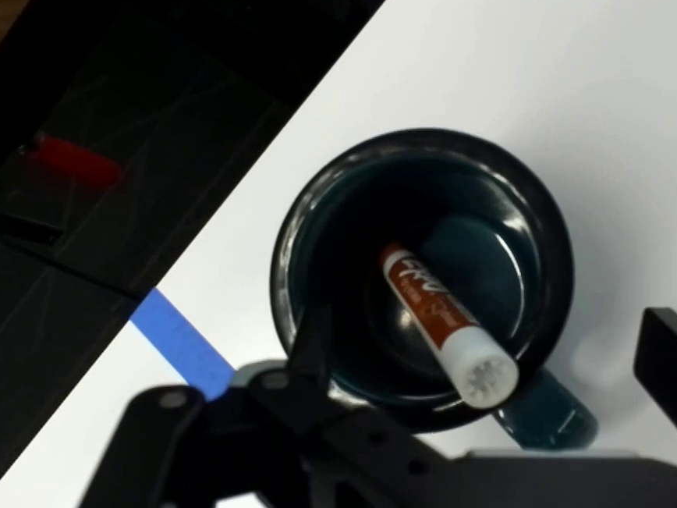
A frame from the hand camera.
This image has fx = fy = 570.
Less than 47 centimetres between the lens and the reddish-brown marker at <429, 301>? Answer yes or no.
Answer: yes
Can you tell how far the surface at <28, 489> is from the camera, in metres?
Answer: 0.333 metres
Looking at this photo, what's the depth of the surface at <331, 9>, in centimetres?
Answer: 115.6 centimetres
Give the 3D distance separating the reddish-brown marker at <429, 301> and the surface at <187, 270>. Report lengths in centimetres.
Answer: 17.0 centimetres
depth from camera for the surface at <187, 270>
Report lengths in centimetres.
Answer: 32.4 centimetres
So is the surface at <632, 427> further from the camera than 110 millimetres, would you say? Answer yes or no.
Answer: yes
